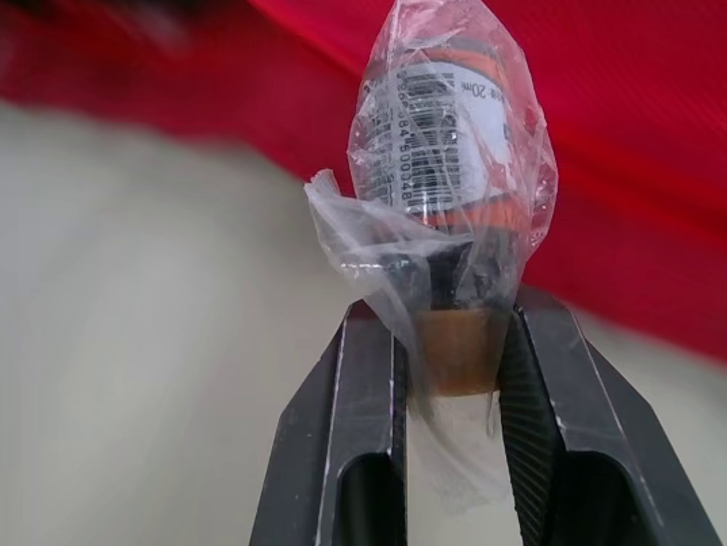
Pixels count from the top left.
### Distance of the spot at (458, 239) from the lens? Tell me briefly.
Approximately 7.7 centimeters.

### Find the real distance, not the image one, between the spot at (408, 33) and the spot at (145, 144). Tell me briefly.
Estimated: 16.9 centimeters.

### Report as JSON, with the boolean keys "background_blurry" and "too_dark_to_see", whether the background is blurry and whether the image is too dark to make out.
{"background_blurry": true, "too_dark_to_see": false}

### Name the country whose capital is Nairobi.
Nairobi is the capital of Kenya.

### What's the range from the camera to the wrapped bottle at (448, 152)? Tell me briefly.
It's about 8.3 centimeters away.

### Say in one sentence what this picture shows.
A black gripper holds a small labelled bottle wrapped in clear plastic above a pale surface with red fabric on it.

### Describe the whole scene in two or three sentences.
Two dark gripper jaws reach up from the bottom edge and hold a small bottle by its brownish end. The bottle has a white and orange label with a barcode and is loosely wrapped in crinkled clear plastic. Behind it are a plain pale surface and a large area of bright red fabric.

### How far apart are the spot at (646, 333) and the wrapped bottle at (448, 152) in real space, point to point? Tell me briefly.
About 10.2 centimeters.

